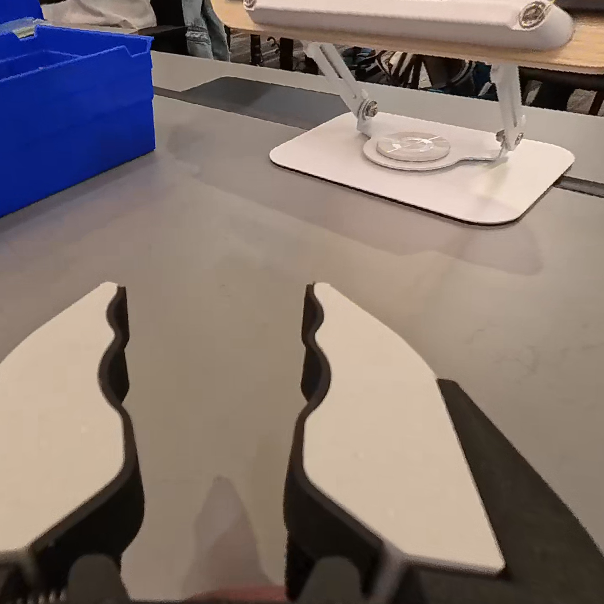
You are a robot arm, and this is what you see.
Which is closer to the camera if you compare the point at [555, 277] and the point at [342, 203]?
The point at [555, 277].
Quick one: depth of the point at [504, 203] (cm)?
38.1 cm.
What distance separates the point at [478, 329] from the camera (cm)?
27.4 cm.
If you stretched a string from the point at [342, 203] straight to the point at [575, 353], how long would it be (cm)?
19.4 cm.
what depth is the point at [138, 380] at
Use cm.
23.2 cm.
